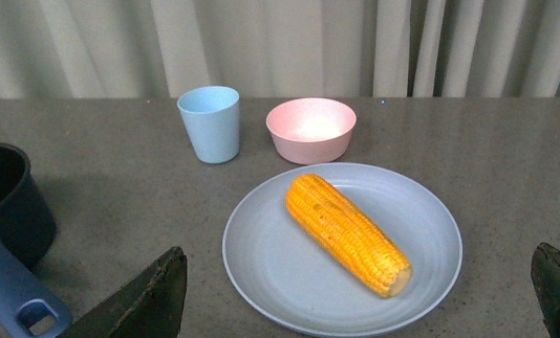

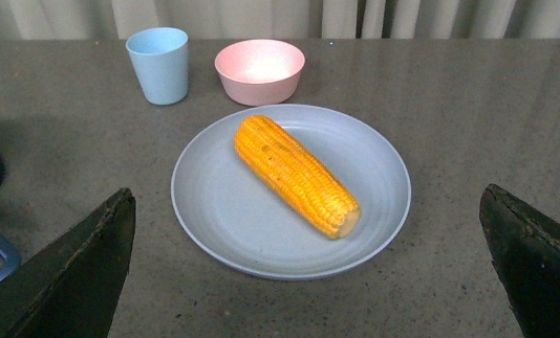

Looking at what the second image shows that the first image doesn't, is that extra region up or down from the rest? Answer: Down
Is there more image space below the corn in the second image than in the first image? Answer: Yes
